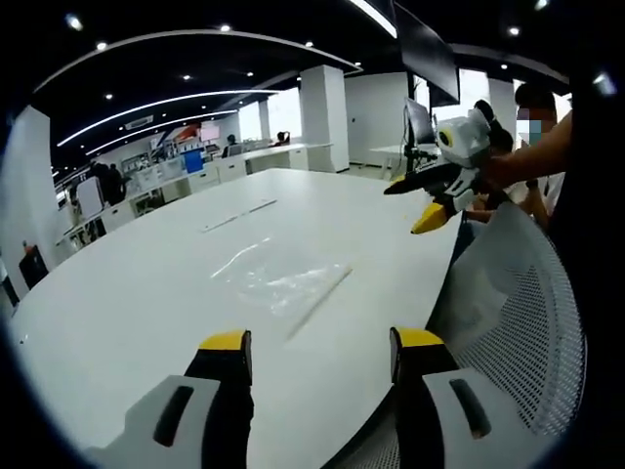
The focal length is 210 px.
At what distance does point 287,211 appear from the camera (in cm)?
63.3

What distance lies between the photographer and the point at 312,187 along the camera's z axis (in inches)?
33.83

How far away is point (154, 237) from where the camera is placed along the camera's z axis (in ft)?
1.802

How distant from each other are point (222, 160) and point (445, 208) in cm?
292.5

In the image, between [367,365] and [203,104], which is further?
[203,104]

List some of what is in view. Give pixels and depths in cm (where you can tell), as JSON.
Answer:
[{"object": "clear plastic zip bag", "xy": [278, 280]}, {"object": "mesh-backed office chair", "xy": [518, 313]}, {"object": "white table", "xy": [146, 293], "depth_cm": 31.1}, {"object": "thin strip", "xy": [239, 210], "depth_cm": 67.6}]

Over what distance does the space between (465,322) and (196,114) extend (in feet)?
24.290

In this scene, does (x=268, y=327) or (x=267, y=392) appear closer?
(x=267, y=392)

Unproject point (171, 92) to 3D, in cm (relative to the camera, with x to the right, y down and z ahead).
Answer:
(-368.9, -358.6, 326.4)

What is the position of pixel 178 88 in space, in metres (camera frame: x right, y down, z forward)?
(-3.469, -3.635, 3.263)

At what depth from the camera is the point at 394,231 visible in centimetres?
47.5

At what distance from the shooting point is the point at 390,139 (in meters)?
4.414

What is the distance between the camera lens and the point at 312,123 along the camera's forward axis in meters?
4.228

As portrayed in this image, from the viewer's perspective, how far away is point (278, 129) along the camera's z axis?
18.245 ft

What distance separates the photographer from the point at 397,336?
9.1 cm

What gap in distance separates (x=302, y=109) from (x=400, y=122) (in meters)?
2.360

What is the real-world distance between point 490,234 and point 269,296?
38.0cm

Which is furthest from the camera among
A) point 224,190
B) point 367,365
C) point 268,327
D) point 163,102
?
point 163,102
